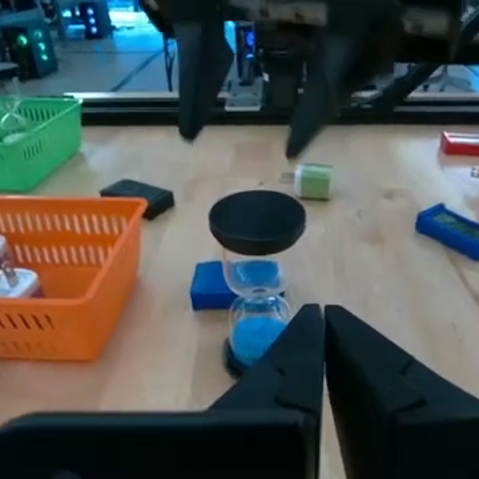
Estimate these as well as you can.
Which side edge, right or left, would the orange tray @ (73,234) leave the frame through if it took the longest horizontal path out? right
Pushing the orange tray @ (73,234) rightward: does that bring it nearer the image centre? yes
